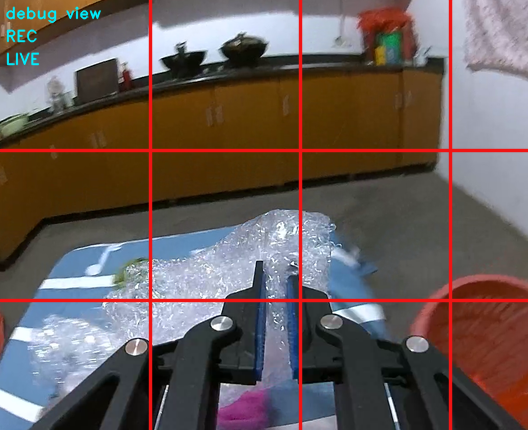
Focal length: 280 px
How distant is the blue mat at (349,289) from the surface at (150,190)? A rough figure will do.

The vector from the surface at (150,190) to the blue mat at (349,289) has a length of 1.6 m.

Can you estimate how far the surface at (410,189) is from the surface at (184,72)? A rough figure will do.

Taking depth into account, the surface at (184,72) and the surface at (410,189) are 1.6 m apart.

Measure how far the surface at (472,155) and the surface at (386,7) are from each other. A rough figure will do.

From the surface at (472,155) to the surface at (386,7) it is 1.4 m.

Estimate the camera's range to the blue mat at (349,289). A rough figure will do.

Measured from the camera, the blue mat at (349,289) is 0.3 m away.

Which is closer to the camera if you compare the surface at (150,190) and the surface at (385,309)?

Between the surface at (150,190) and the surface at (385,309), the one that comes first in depth is the surface at (385,309).

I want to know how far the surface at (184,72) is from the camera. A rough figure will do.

From the viewpoint of this photo, the surface at (184,72) is 1.5 m away.

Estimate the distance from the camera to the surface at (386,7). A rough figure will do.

The distance from the camera to the surface at (386,7) is 1.6 m.

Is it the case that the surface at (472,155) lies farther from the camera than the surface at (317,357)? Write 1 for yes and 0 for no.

1

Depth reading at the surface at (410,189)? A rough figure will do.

The depth of the surface at (410,189) is 1.6 m.

